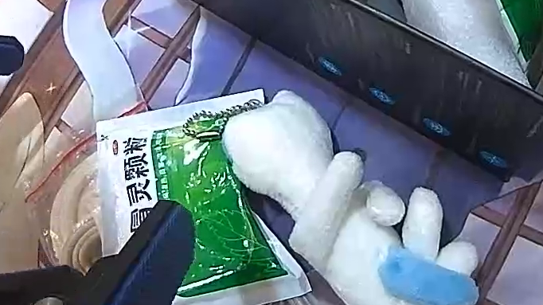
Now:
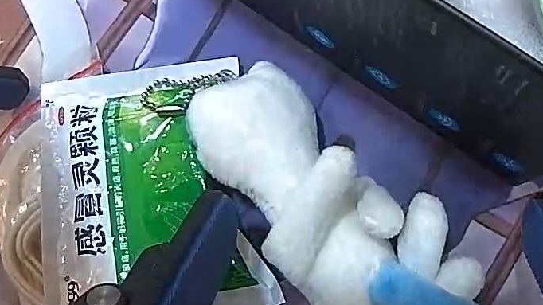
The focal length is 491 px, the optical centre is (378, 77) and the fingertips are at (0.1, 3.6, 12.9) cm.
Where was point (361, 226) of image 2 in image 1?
[369, 217]
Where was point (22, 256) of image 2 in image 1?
[77, 265]
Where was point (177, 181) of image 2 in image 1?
[217, 193]
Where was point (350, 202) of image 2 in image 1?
[359, 199]
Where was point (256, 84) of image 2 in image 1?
[279, 109]
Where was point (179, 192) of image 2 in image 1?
[219, 202]
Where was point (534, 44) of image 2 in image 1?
[505, 58]
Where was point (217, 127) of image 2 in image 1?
[249, 146]
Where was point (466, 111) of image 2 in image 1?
[453, 119]
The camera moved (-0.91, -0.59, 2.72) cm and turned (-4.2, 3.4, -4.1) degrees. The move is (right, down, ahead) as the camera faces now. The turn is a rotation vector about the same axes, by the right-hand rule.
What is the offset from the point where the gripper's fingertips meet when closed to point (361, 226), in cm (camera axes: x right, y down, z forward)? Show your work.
Match in image 1: (369, 217)
Lens distortion: small
Without the rotation = (369, 217) rotated by (4.2, -3.4, 4.1) degrees = (332, 177)
Parallax in y = 177 - 226 = -49 px
Pixels from centre = 177 - 77 = 100 px
Depth = (focal length * move down - pixels from centre * move ahead) / parallax = (491 * (-0.59) - 100 * 2.72) / (-49) = (-289.69 - 272) / (-49) = -561.69 / (-49) = 11.5 cm
Right of the camera = (x - centre x) * depth / focal length = (361 - 378) * 11.5 / 491 = -0.4 cm
Down from the camera = (y - centre y) * depth / focal length = (226 - 77) * 11.5 / 491 = 3.5 cm
From the fingertips = (right, down, depth) - fingertips = (-0.4, 3.5, 11.5) - (0.1, 3.6, 12.9) = (-0.5, -0.1, -1.4) cm
Between the fingers? yes
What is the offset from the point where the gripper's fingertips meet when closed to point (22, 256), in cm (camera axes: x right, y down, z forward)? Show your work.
Match in image 1: (77, 265)
Lens distortion: too large to triangulate
Depth by eye: about 11.2 cm
Right of the camera: about -10.8 cm
Down from the camera: about 5.4 cm
From the fingertips = (right, down, depth) - fingertips = (-10.8, 5.4, 11.2) - (0.1, 3.6, 12.9) = (-10.9, 1.8, -1.7) cm
Between the fingers? no
